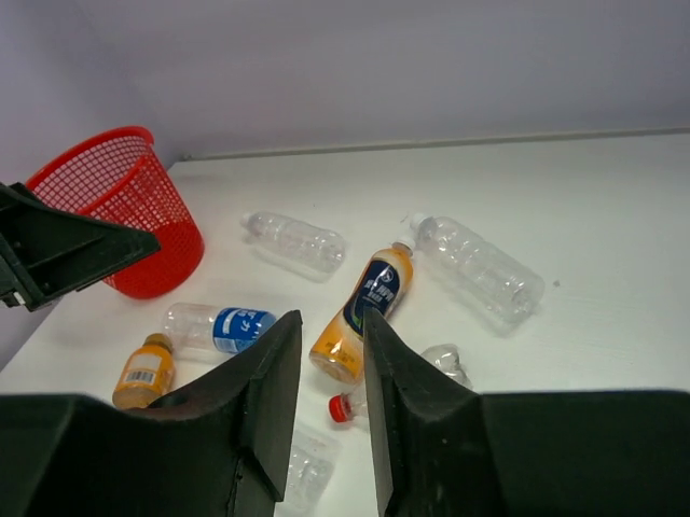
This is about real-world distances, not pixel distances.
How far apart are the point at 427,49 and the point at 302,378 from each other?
0.55 m

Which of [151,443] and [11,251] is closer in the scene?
[151,443]

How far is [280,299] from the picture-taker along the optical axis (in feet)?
2.13

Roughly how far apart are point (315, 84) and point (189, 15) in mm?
266

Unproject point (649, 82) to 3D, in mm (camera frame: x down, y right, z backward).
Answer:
(-265, 447, -623)

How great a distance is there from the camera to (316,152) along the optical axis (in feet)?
3.00

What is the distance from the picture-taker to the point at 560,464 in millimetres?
30

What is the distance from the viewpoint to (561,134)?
70.8 cm

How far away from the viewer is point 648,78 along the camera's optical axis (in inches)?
24.35

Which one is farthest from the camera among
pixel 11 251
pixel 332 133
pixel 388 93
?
pixel 332 133

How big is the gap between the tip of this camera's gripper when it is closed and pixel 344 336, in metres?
0.35

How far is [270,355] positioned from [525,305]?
1.509 ft

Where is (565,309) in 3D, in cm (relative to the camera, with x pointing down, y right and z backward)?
(5.7, 25.8, -50.1)

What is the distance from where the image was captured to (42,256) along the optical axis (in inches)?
10.71

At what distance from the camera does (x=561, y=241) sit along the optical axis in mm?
564

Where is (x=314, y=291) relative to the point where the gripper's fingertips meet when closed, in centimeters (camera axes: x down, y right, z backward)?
(2.5, -4.4, -49.1)

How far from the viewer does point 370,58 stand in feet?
2.44

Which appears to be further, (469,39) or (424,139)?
(424,139)

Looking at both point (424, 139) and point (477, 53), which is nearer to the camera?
point (477, 53)

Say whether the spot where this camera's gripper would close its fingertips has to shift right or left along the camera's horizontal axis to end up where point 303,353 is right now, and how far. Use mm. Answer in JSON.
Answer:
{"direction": "left", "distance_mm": 53}

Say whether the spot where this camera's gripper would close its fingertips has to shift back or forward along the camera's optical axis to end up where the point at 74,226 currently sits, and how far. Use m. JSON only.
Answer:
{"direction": "forward", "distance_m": 0.130}

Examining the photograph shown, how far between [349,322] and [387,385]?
16.90 inches

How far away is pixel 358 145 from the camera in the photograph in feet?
2.94

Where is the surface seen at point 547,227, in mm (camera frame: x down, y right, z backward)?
(-47, 277, -587)

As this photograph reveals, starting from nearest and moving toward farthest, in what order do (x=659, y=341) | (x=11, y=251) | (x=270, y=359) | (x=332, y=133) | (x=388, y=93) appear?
(x=270, y=359) → (x=11, y=251) → (x=659, y=341) → (x=388, y=93) → (x=332, y=133)

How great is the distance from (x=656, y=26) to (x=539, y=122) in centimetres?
19.6

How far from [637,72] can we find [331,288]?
0.55 m
